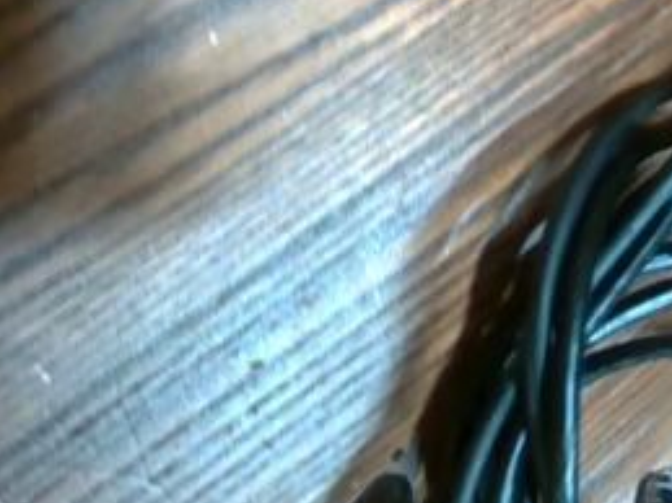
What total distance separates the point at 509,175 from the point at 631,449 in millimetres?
78

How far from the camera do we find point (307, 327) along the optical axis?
0.13m

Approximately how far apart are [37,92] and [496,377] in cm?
8.3

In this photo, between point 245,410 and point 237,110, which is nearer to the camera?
point 237,110

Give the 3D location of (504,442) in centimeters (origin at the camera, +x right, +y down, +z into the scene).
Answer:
(2.9, 3.3, 14.4)

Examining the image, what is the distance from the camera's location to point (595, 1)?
0.13 m

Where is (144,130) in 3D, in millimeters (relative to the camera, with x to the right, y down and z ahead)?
(-23, -15, 112)

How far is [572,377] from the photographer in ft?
0.44

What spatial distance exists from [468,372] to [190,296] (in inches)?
2.02

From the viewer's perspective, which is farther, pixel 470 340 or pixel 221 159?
pixel 470 340

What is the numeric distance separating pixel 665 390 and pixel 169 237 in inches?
4.32

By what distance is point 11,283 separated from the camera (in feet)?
0.38

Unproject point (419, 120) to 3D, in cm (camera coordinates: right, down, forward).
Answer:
(1.2, -1.9, 12.4)

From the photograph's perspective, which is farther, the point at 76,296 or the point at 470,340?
the point at 470,340

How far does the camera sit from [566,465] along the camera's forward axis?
13.8 centimetres

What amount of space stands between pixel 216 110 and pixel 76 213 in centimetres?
2.1

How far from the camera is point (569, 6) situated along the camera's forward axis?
125 mm

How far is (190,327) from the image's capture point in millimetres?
126

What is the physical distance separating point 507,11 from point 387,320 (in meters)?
0.05

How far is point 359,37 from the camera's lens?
0.12 metres

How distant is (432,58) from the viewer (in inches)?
4.74
